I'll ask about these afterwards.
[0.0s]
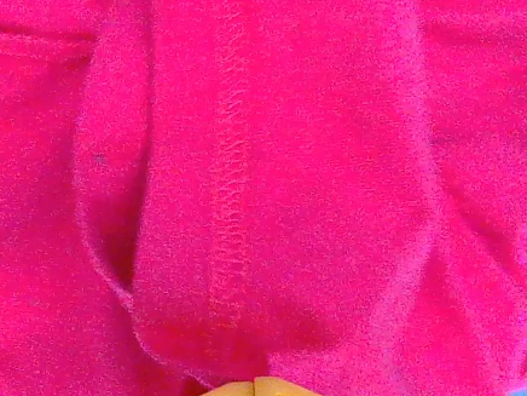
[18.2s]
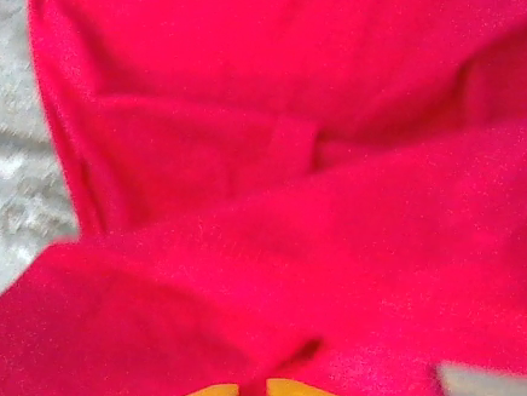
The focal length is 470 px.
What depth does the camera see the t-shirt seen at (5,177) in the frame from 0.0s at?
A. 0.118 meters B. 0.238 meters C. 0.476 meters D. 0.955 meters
A.
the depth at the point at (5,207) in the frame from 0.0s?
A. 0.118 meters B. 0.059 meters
A.
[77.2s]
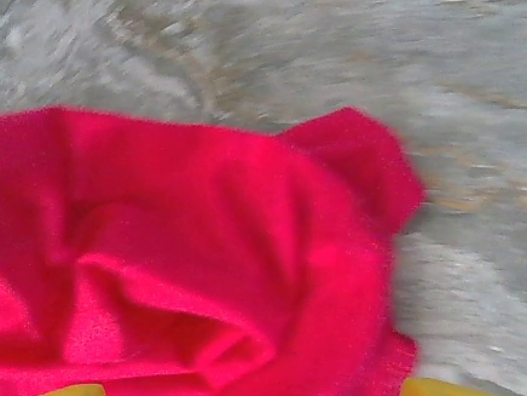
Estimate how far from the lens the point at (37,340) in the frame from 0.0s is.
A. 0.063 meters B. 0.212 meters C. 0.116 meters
C.
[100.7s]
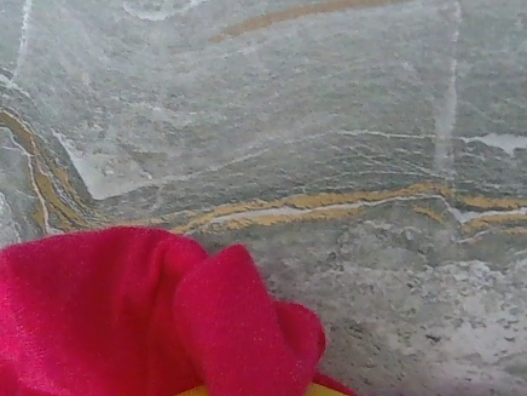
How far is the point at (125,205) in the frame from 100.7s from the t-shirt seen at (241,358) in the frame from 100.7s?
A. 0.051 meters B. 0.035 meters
A.
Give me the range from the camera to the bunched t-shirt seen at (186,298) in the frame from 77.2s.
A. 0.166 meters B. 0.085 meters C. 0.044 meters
A.
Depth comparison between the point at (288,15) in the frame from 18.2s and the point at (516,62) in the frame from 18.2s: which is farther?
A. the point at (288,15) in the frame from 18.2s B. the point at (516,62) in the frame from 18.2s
A.
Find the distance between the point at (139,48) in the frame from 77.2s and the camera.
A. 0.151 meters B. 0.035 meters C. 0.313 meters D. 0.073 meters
C.
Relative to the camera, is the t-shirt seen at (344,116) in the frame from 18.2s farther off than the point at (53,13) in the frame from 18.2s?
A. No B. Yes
A.
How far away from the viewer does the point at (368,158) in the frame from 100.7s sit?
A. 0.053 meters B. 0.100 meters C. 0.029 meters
B.
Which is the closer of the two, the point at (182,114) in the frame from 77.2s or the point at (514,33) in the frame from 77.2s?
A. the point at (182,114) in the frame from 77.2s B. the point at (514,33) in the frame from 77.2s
B.
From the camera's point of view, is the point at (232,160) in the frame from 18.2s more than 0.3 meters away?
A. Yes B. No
B.
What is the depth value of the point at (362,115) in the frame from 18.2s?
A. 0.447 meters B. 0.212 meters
B.
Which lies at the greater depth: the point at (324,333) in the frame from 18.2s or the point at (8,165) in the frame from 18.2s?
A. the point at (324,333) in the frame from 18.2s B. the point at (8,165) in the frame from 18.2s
B.
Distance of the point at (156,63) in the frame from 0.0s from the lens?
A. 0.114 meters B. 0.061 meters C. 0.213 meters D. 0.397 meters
A.
